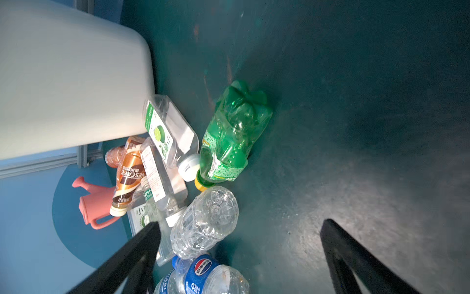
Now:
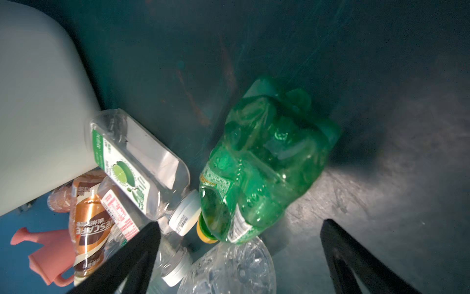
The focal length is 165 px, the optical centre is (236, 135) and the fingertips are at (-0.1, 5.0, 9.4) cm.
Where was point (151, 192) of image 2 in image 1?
[172, 146]
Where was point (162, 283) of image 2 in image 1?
[165, 223]
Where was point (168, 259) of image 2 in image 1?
[172, 205]
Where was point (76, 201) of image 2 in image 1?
[126, 151]
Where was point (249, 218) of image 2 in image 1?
[220, 157]
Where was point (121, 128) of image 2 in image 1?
[165, 106]
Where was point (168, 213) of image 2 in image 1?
[179, 163]
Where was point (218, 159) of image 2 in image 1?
[211, 125]
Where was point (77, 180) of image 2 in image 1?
[130, 138]
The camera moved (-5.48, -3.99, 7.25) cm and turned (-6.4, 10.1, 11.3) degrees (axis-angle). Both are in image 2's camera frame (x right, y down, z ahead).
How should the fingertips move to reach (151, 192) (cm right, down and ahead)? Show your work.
In image 1: (172, 146)
Lens distortion: small
With the camera's turn undone = (172, 146) rotated by (6.4, -10.1, -11.3) degrees = (138, 144)
Disparity in y = 144 - 192 = -48 px
Pixels from centre = 144 - 135 = 9 px
Depth = (focal length × move down - pixels from centre × move ahead) / disparity = (165 × (-3.99) - 9 × 7.25) / (-48) = (-658.35 - 65.25) / (-48) = -723.6 / (-48) = 15.1 cm
Right of the camera ≈ -7.8 cm
Down from the camera ≈ 4.9 cm
Offset = (right, down, depth) - fingertips = (-7.8, 4.9, 15.1) - (-0.1, 5.0, 9.4) = (-7.7, -0.1, 5.7) cm
Is that point where the fingertips would close? no
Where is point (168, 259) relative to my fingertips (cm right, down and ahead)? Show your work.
In image 1: (172, 205)
Lens distortion: small
With the camera's turn undone = (172, 205) rotated by (6.4, -10.1, -11.3) degrees = (154, 203)
Disparity in y = 203 - 259 = -56 px
Pixels from centre = 203 - 135 = 68 px
Depth = (focal length × move down - pixels from centre × move ahead) / disparity = (165 × (-3.99) - 68 × 7.25) / (-56) = (-658.35 - 493) / (-56) = -1151.35 / (-56) = 20.6 cm
Right of the camera ≈ -8.5 cm
Down from the camera ≈ 14.5 cm
Offset = (right, down, depth) - fingertips = (-8.5, 14.5, 20.6) - (-0.1, 5.0, 9.4) = (-8.4, 9.5, 11.2) cm
Is that point where the fingertips would close? no
